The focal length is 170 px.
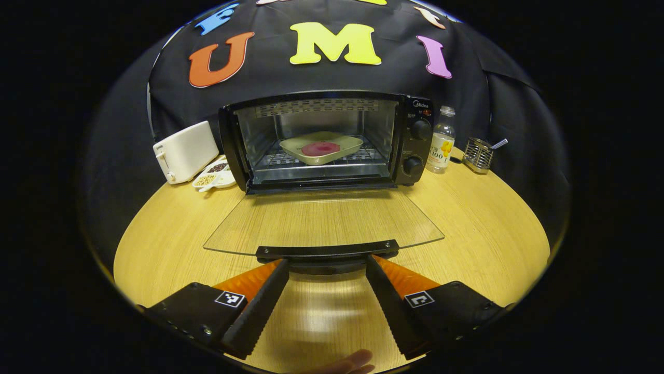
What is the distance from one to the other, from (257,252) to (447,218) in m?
0.29

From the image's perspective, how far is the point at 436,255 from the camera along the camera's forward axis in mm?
177

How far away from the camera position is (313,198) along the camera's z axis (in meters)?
0.30

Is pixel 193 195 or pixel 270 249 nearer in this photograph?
pixel 270 249

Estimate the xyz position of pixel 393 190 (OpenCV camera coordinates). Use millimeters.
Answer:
(124, 2, 308)

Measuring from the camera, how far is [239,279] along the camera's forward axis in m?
0.09

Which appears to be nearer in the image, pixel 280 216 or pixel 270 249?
pixel 270 249

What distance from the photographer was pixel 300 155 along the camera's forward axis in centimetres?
30.6

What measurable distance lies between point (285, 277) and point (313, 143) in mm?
305

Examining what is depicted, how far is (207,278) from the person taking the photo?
149mm

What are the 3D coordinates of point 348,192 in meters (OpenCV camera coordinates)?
(0.035, 0.005, 0.311)

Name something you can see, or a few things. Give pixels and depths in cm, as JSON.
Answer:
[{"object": "black electric oven", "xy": [326, 139], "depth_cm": 35.9}]

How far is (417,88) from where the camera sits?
0.47 meters

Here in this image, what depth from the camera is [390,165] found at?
27.9 cm

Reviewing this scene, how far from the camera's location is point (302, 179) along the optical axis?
0.954ft

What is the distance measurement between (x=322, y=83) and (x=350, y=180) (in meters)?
0.45

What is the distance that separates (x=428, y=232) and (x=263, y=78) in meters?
0.69

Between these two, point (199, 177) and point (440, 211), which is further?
point (199, 177)
